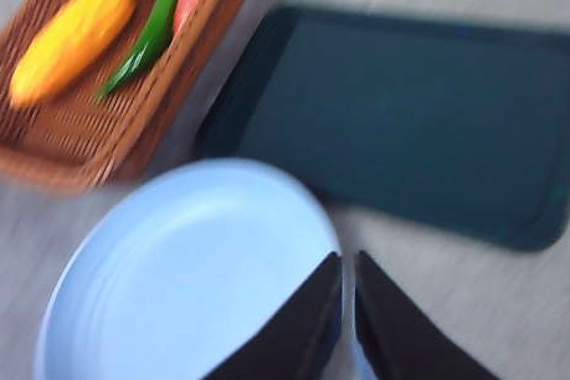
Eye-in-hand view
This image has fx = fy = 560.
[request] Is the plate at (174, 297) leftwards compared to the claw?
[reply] Yes.
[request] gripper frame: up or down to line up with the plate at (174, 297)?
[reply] Down.
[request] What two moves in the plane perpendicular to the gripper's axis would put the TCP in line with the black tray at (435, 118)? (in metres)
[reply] 0.060 m right, then 0.055 m down.
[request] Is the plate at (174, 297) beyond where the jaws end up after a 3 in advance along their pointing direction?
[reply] Yes.
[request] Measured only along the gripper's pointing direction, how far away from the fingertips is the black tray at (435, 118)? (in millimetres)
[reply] 251 mm.
